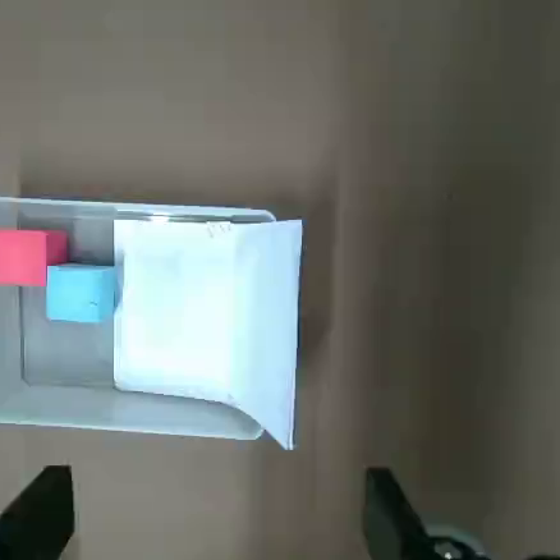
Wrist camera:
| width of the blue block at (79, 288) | 7.1cm |
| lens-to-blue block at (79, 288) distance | 54.5cm |
